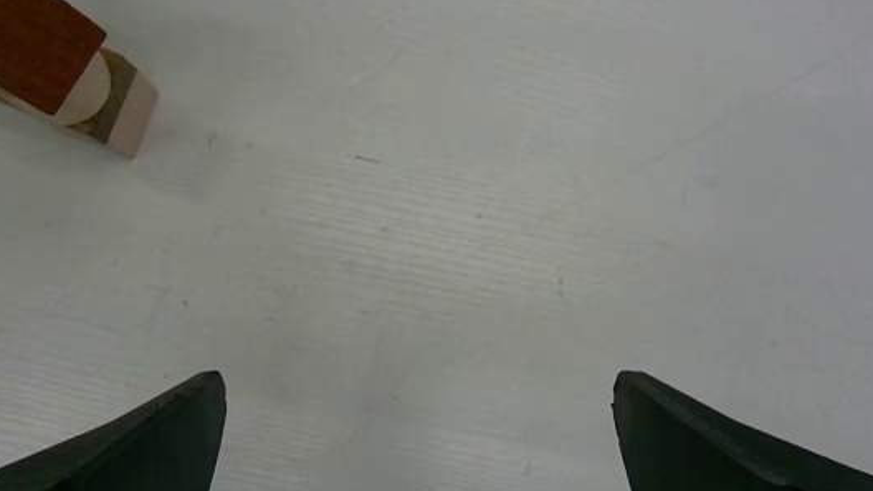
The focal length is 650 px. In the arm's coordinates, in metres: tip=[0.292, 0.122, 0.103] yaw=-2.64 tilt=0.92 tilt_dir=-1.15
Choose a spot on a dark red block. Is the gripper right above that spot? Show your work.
Dark red block: at (25, 33)
Where the gripper would land: (398, 349)
Gap right in the picture ≈ -0.103 m
Gap up in the picture ≈ 0.087 m
Picture right, in the arm's axes = (cos(yaw), sin(yaw)) = (cos(-2.64), sin(-2.64)) = (-0.877, -0.481)
Picture up, in the arm's axes = (-sin(yaw), cos(yaw)) = (0.481, -0.877)
Move = gap right · picture right + gap up · picture up = -0.103 · (-0.877, -0.481) + 0.087 · (0.481, -0.877) = (0.132, -0.027) m
Target = tip + move = (0.292, 0.122) + (0.132, -0.027) = (0.424, 0.095) m
Length of the move = √(0.132² + (-0.027)²) = 0.135 m
Lined up (within 0.02 m)? 0.135 ≥ 0.02, so no
